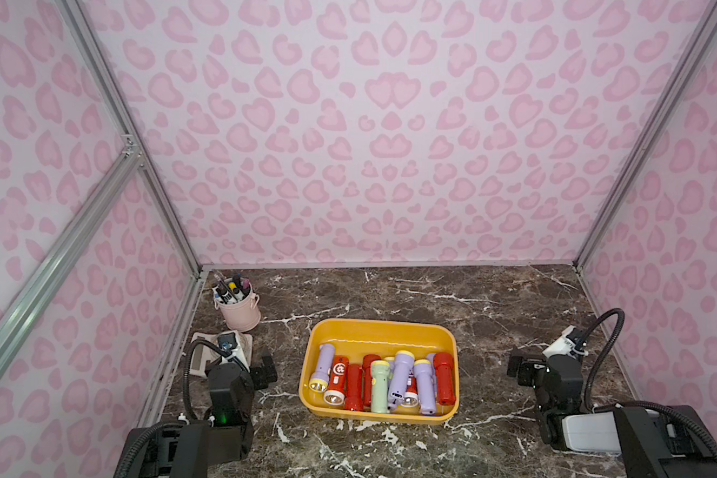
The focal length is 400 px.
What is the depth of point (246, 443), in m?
0.701
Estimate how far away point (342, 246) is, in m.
1.214
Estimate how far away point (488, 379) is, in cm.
98.6
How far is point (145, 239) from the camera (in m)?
1.027
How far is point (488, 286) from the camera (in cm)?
118.0
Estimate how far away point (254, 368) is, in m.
0.830
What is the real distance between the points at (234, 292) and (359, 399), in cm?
39.8
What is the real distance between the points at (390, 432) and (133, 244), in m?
0.754
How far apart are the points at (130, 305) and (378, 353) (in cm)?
60.6
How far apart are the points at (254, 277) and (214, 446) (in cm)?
69.6
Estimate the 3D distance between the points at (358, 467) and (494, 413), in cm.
33.4
